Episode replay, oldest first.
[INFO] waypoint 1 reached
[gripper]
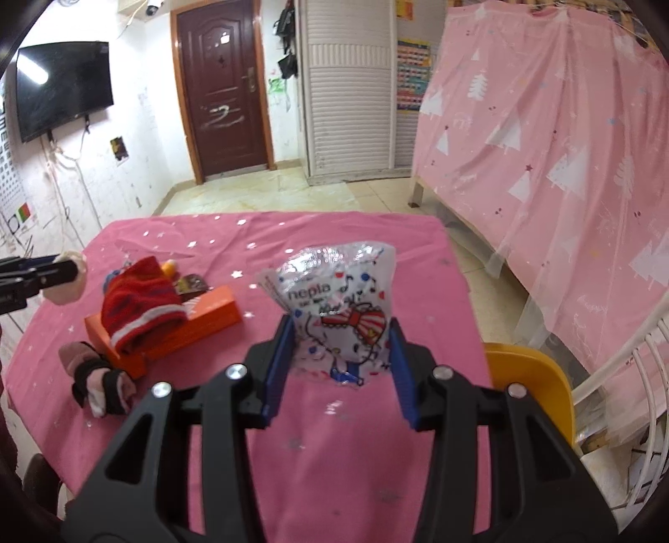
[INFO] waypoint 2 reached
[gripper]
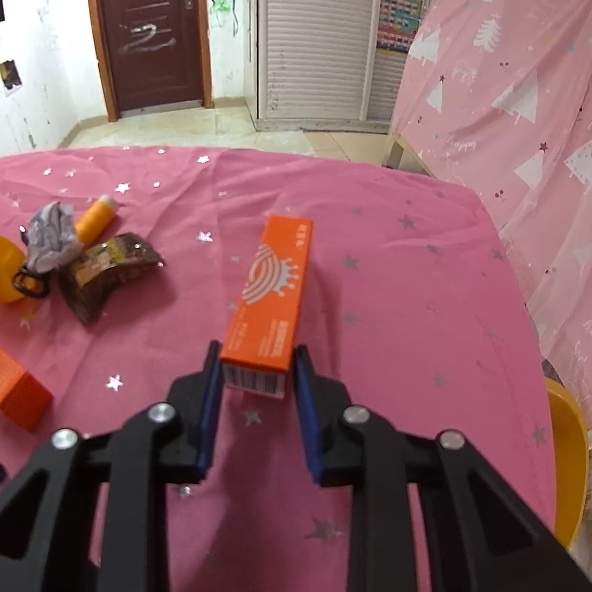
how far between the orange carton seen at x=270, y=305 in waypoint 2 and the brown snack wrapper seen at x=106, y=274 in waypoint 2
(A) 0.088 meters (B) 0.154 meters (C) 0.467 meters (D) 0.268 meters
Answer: A
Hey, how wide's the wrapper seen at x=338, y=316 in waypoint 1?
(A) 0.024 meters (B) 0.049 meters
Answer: B
